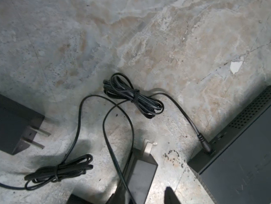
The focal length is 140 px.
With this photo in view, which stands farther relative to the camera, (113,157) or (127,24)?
(127,24)

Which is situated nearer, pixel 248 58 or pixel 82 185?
pixel 82 185

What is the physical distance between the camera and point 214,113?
0.177 meters

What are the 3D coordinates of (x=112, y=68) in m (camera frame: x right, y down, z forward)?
(-0.025, -0.034, 0.160)

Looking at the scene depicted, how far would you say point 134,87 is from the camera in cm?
16.3

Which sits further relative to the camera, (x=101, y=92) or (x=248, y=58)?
(x=248, y=58)

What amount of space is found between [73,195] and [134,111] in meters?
0.108

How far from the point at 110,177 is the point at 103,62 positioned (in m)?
0.121

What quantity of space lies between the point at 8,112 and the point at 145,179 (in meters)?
0.131

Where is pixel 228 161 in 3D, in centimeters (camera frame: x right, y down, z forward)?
(10.9, 6.4, 15.1)

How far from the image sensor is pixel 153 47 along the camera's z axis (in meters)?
0.166

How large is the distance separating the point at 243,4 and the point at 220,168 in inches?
7.78

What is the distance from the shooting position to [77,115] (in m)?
0.154

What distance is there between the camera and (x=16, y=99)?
0.482 ft

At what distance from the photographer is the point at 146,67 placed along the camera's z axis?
0.165m

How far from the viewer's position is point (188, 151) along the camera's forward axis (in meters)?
0.171

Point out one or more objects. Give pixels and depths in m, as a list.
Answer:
- barrel plug (205,146): 0.158 m
- small black power adapter (142,177): 0.130 m

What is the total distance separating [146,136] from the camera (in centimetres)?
16.4
